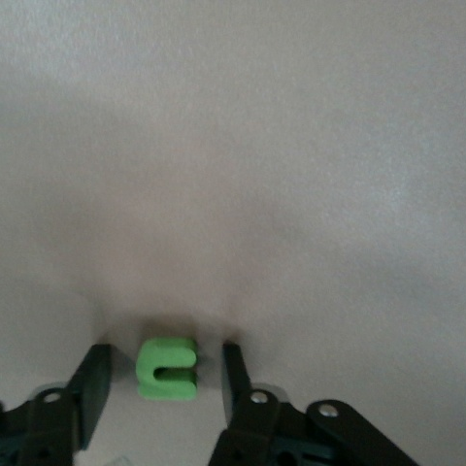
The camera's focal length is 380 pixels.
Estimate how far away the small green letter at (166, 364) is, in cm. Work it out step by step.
True size ≈ 2.4 cm
Edge pixels: (166, 338), (166, 399)
Apparent size = 399 − 338 = 61 px
Distance = focal length × true size ÷ apparent size = 380 × 2.4 ÷ 61 = 15.0 cm
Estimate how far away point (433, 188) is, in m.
0.136
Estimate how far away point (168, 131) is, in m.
0.135
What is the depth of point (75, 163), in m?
0.138
